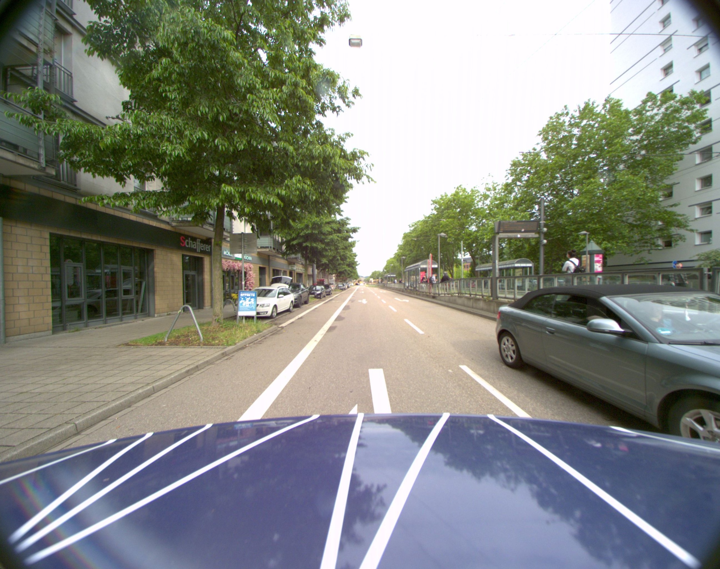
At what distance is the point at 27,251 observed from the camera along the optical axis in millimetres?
6785

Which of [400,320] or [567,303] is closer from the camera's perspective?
[567,303]

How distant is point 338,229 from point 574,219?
2820cm

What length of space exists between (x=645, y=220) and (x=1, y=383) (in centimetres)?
4282

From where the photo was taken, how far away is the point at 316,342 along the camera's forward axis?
7.49 meters

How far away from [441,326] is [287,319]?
24.2 ft

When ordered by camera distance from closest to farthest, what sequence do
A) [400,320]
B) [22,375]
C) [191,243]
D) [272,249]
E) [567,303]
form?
[567,303]
[22,375]
[400,320]
[191,243]
[272,249]

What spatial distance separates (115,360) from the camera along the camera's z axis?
17.8 feet

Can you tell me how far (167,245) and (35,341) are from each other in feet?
18.6

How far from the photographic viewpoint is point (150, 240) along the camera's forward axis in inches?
414

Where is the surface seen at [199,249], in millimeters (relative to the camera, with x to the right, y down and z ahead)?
(-8766, -2047, 13720)

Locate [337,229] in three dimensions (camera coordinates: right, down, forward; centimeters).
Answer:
(-209, -496, 2184)

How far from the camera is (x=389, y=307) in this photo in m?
16.2

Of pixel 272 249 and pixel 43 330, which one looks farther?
pixel 272 249

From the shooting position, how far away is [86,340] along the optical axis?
23.8 feet

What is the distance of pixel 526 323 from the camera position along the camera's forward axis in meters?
3.93

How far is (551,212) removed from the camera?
3040 centimetres

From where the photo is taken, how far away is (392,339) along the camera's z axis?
743 cm

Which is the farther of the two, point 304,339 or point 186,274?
point 186,274

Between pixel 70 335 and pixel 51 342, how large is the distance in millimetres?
885

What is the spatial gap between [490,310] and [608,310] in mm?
8031

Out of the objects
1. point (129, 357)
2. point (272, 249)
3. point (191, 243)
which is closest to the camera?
point (129, 357)

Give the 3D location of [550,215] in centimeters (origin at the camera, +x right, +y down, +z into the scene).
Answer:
(2372, -893, 3162)
